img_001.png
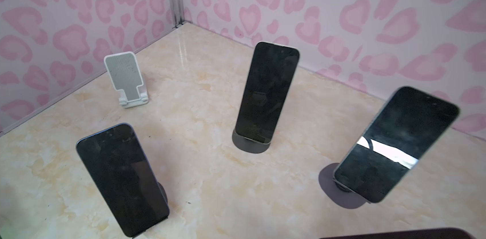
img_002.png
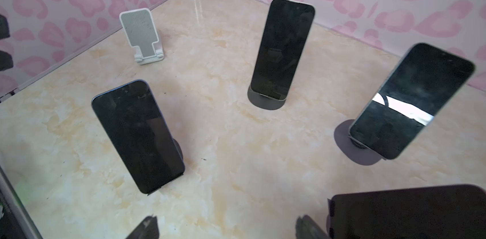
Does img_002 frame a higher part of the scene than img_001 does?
no
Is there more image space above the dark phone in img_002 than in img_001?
no
